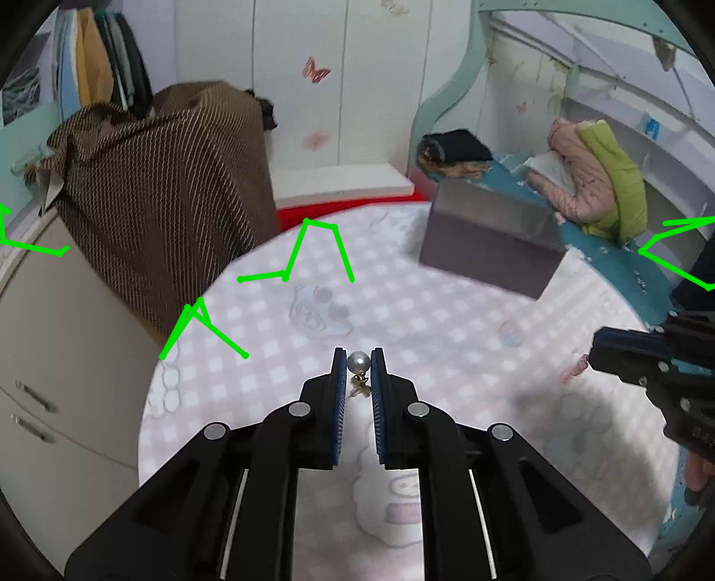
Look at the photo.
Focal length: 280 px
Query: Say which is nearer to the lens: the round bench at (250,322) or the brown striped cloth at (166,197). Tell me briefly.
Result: I'd say the round bench.
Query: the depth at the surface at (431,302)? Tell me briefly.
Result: Depth: 24.6 cm.
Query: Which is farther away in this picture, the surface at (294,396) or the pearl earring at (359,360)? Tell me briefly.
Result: The farther one is the surface at (294,396).
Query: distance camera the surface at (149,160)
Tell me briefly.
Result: That's 38.9 cm.
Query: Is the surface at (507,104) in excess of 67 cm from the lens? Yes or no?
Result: yes
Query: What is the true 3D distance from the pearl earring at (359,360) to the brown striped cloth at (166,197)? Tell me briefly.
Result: That's roughly 56.6 cm.
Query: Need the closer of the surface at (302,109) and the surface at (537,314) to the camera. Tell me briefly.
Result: The surface at (537,314) sits closer.
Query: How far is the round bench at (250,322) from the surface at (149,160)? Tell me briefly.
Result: Around 46.9 cm.
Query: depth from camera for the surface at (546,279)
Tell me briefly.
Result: 23.0 cm from the camera.
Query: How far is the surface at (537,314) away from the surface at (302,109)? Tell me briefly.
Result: Close to 124.0 cm.
